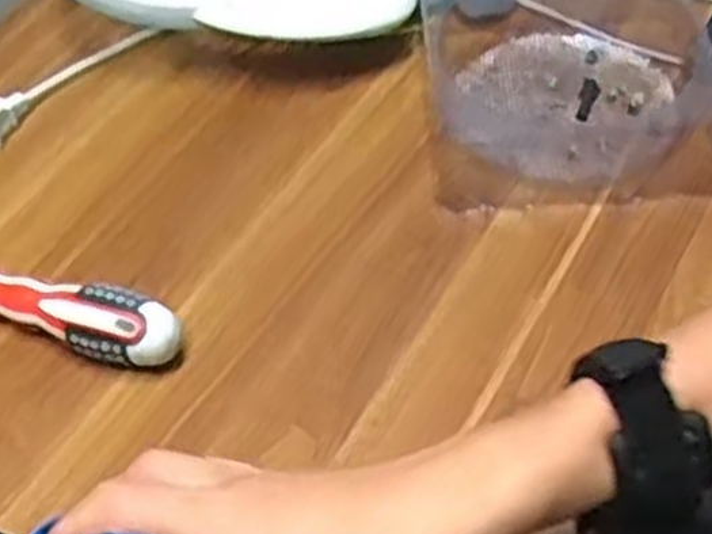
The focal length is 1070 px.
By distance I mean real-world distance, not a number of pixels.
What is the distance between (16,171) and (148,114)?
88 mm

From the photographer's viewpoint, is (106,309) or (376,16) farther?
(376,16)

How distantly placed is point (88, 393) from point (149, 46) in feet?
0.920

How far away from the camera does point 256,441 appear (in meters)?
0.518

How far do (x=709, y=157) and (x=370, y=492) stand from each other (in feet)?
1.173

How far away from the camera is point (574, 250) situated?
0.578m

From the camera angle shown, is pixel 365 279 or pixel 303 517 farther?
pixel 365 279

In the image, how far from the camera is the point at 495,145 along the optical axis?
629 mm

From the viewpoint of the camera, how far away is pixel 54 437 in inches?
20.71

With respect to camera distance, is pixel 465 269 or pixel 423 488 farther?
pixel 465 269

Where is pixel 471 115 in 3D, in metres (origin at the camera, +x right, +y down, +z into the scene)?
(0.068, -0.088, 0.637)

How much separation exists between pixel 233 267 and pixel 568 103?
0.239 m

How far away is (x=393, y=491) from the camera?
342 mm

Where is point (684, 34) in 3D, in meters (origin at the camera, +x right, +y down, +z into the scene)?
(0.207, -0.146, 0.680)

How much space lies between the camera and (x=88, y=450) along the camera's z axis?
0.519 m

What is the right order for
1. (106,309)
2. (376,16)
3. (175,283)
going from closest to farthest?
(106,309), (175,283), (376,16)

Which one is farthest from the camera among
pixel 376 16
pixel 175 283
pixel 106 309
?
pixel 376 16

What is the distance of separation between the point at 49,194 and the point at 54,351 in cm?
12.2

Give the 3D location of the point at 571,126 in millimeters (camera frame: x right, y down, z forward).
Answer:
(131, -85, 652)

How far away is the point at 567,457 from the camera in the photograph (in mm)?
336

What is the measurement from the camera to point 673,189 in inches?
23.80

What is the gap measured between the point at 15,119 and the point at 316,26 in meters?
0.193

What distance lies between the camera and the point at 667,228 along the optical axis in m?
0.582
